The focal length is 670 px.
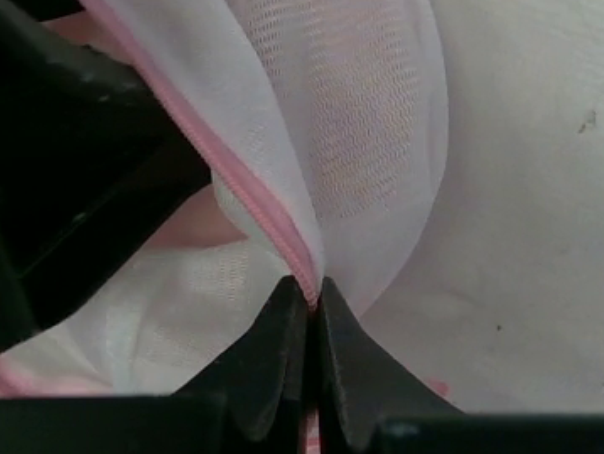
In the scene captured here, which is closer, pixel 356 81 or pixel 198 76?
pixel 198 76

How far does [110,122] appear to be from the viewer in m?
0.135

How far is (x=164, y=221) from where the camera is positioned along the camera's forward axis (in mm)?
161

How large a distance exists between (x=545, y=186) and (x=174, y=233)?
108 millimetres

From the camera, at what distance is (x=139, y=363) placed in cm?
17.4

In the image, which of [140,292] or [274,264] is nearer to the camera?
[274,264]

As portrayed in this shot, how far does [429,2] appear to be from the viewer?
0.612ft

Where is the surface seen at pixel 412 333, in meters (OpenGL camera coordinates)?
(0.036, -0.035, -0.219)

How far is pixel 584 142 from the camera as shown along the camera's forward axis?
0.188 m

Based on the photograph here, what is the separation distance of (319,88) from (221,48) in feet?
0.086

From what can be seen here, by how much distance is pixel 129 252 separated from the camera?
15.6cm

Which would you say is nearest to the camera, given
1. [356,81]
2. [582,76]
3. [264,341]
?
[264,341]

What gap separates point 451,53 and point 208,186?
0.292 feet

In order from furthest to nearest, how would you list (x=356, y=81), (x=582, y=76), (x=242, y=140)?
(x=582, y=76) > (x=356, y=81) > (x=242, y=140)

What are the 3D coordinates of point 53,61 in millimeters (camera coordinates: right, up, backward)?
(-40, 27, -107)

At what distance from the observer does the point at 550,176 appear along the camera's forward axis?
0.193m

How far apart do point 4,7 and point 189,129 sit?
0.149ft

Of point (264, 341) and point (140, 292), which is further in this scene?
point (140, 292)

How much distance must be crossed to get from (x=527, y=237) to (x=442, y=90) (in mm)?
52

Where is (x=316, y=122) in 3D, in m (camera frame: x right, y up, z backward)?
(0.003, 0.024, -0.151)

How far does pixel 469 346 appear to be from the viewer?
211 millimetres

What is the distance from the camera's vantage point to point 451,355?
21.4 centimetres

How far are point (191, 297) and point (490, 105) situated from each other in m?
0.106
